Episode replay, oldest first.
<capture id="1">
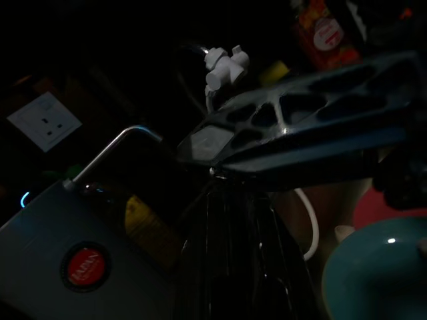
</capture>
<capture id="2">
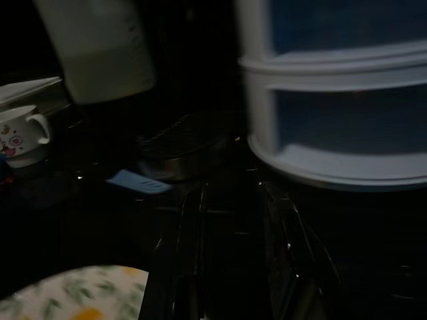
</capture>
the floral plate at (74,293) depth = 7.2 in.
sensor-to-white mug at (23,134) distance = 16.1 in.
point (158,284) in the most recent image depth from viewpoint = 2.4 in.
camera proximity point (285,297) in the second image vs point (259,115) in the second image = Point (285,297) in the second image.
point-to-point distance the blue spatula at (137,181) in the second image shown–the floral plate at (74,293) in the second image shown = 6.2 in.
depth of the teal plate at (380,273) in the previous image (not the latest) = 14.2 in.
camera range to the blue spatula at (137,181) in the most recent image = 12.8 in.
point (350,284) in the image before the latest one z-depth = 14.3 in.
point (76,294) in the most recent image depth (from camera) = 7.1 in.
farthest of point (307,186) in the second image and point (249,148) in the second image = Point (249,148) in the second image.
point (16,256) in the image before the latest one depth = 9.5 in.
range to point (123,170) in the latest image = 13.9 in.
